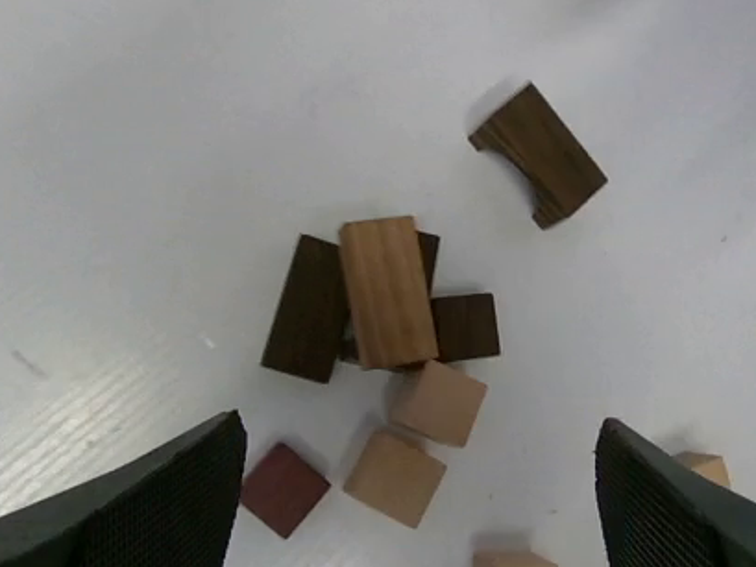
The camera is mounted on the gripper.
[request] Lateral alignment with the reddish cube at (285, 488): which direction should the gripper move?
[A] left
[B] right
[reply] [A]
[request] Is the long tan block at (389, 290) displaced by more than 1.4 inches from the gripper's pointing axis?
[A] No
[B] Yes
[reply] [B]
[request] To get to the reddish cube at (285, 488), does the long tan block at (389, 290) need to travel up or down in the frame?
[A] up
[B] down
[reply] [B]
